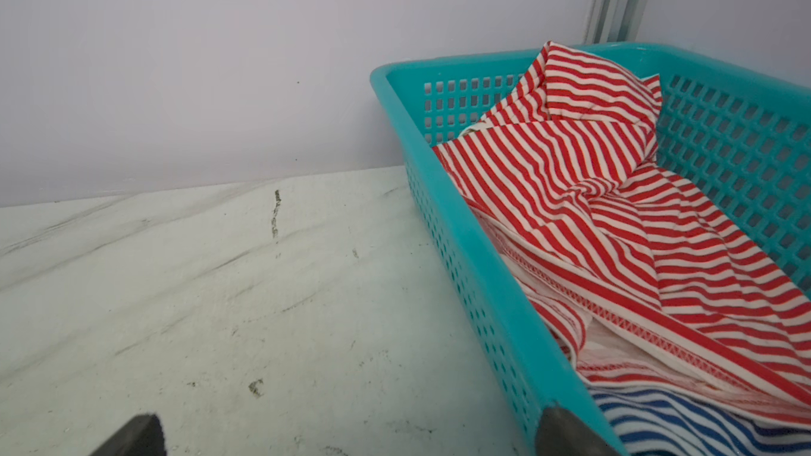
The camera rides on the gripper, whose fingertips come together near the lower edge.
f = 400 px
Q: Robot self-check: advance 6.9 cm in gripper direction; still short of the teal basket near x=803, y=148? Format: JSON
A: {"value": true}
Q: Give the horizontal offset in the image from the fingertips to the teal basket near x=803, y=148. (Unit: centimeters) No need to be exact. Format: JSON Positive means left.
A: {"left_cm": -28}
